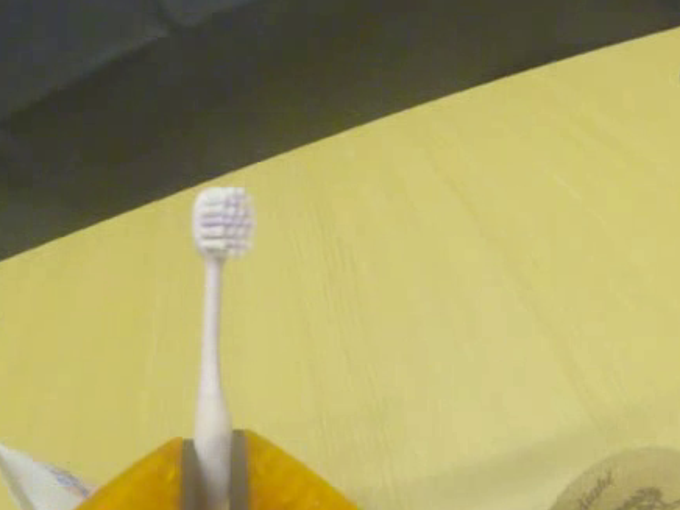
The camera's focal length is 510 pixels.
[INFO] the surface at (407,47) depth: 53.6 cm
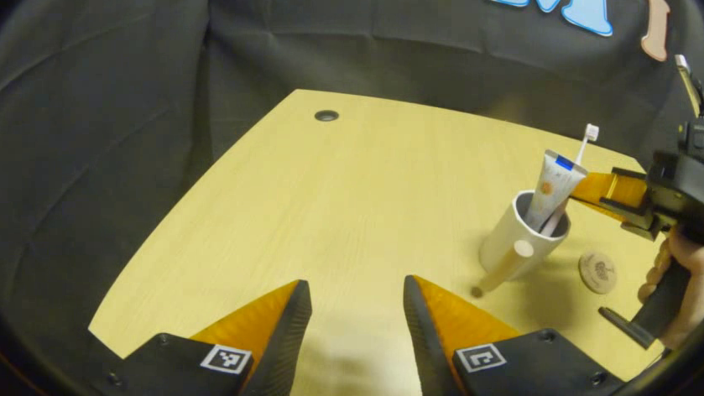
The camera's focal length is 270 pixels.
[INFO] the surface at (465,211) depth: 42.4 cm
